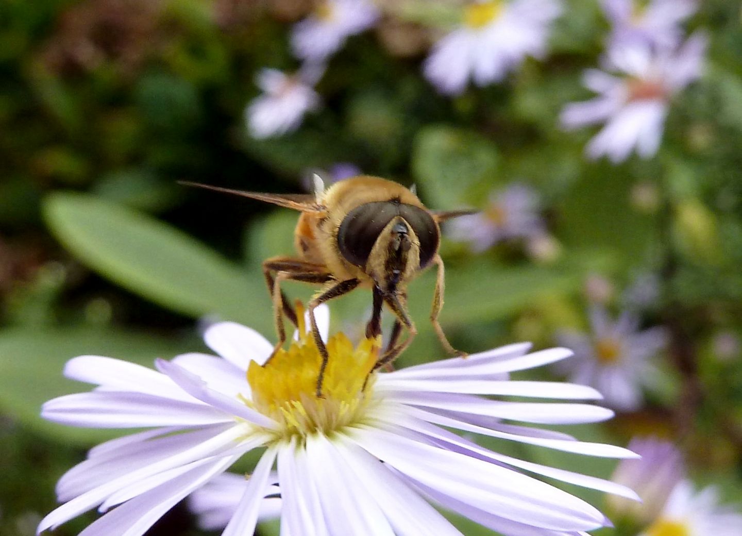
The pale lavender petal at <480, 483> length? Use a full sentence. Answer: The longest side of the pale lavender petal at <480, 483> is approximately 12 mm.
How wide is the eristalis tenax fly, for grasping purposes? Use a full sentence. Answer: From the image, the width of the eristalis tenax fly is estimated at 15 mm.
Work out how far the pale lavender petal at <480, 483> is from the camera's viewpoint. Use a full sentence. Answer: The camera sees the pale lavender petal at <480, 483> at a depth of 53 mm.
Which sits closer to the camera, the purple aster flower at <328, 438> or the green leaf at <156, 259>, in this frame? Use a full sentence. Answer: Measured from the camera, the closer of the purple aster flower at <328, 438> and the green leaf at <156, 259> is the purple aster flower.
